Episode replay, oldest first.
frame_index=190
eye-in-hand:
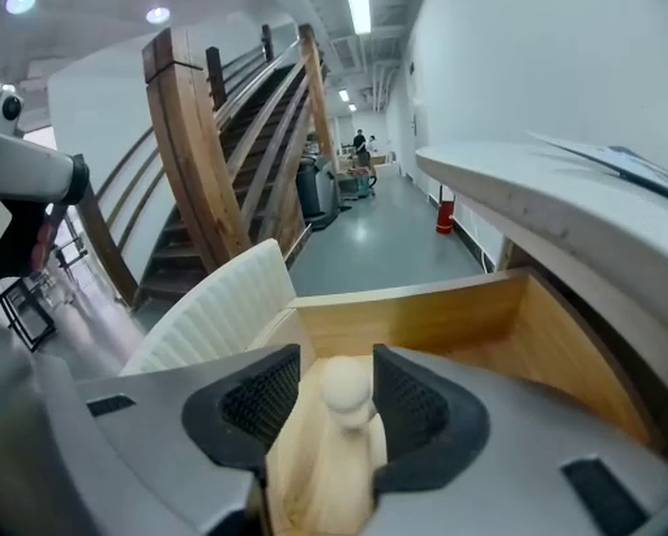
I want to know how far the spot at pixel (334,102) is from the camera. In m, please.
3.40 m
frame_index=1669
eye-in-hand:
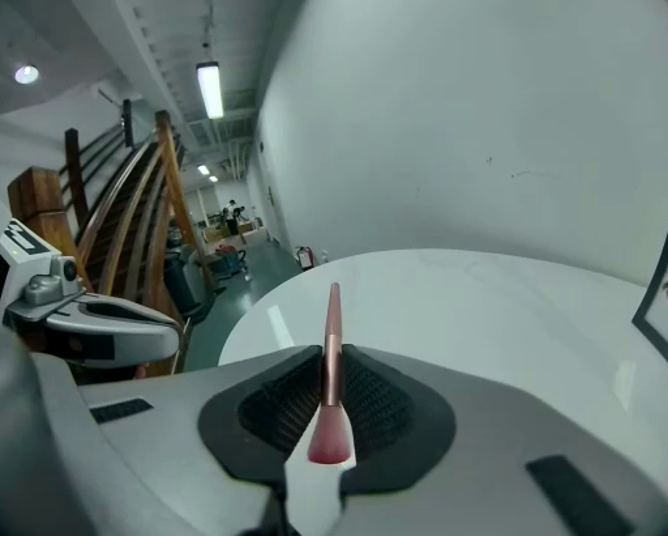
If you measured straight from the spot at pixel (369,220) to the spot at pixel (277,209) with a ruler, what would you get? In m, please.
2.48 m
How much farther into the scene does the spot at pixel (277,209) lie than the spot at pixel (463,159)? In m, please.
2.60 m
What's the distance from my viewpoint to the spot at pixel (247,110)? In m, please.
2.29 m
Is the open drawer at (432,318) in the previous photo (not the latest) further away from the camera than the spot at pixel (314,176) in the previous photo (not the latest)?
no
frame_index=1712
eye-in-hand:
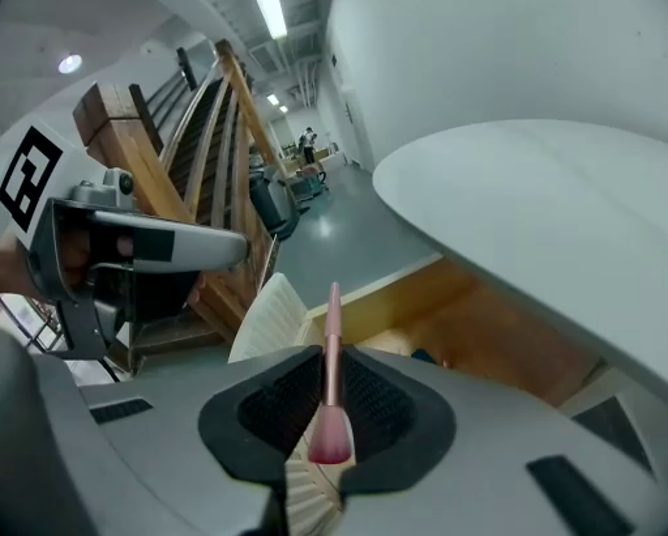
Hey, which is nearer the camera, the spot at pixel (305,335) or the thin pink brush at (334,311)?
the thin pink brush at (334,311)
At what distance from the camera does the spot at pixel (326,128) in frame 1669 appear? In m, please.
0.94 m
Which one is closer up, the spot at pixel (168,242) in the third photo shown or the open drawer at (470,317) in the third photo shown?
the spot at pixel (168,242) in the third photo shown
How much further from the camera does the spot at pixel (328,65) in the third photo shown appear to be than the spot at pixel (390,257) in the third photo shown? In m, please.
0.88 m
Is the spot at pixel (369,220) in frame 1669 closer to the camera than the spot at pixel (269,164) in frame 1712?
yes
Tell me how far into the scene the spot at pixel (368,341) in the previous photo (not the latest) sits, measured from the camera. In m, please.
0.27 m
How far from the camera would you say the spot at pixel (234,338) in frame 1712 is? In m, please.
0.85 m
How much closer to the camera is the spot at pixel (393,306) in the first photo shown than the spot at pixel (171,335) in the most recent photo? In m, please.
0.94 m
